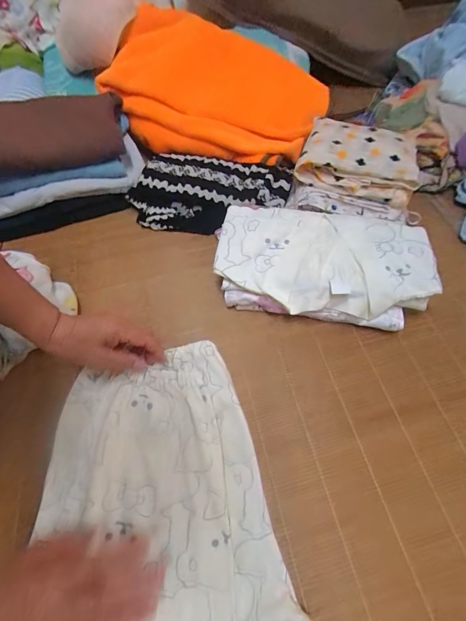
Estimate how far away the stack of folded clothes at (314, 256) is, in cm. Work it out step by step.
Edges: (215, 253), (440, 278)
Actual size ~ 36.2 cm
Size in the image = sqrt((440 - 215)**2 + (278 - 253)**2) = 226 px
Focal length ~ 310 px
Depth = focal length * actual size / size in the image = 310 * 36.2 / 226 = 49.7 cm
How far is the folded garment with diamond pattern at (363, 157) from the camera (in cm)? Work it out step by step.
Edges: (302, 147), (419, 176)
Actual size ~ 22.3 cm
Size in the image = sqrt((419 - 302)**2 + (176 - 147)**2) = 121 px
Depth = focal length * actual size / size in the image = 310 * 22.3 / 121 = 57.1 cm
